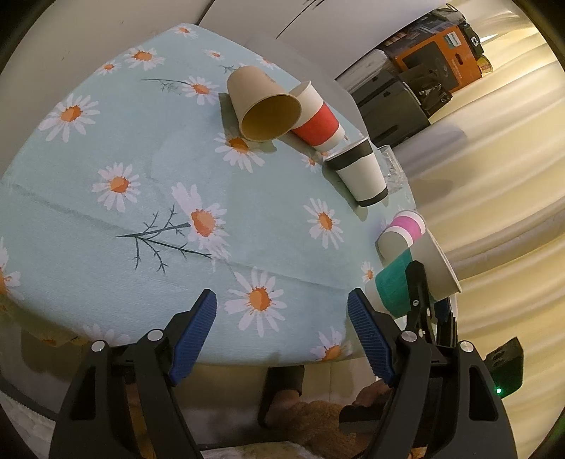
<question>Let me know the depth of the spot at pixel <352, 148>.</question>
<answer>10.6 inches</answer>
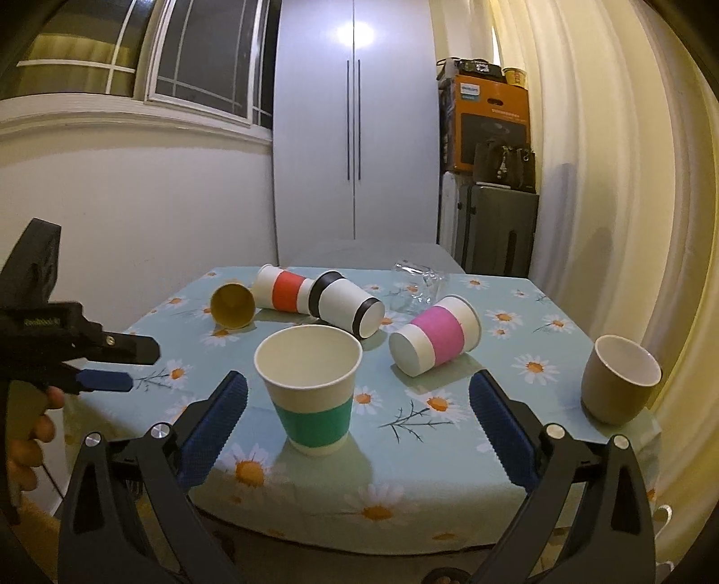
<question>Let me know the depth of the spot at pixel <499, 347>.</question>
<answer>13.3 inches</answer>
